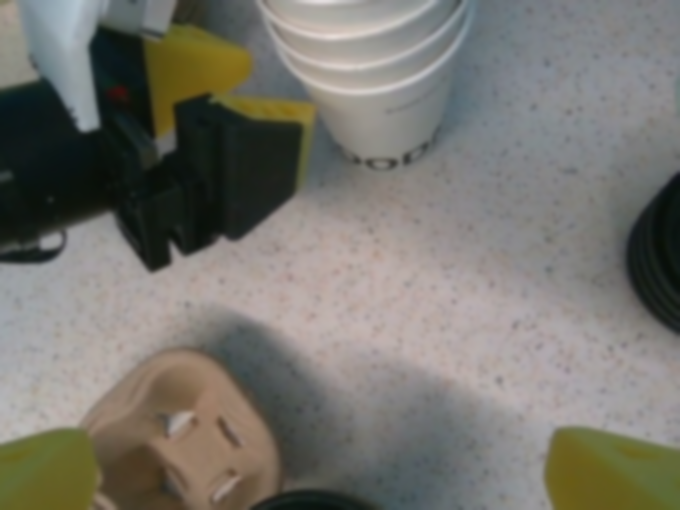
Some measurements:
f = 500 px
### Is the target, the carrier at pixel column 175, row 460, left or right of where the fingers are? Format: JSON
{"estimate": "left"}

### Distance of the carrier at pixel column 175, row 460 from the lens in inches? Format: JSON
{"estimate_in": 11.4}

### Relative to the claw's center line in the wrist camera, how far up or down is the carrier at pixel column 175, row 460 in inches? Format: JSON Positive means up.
{"up_in": -6.2}

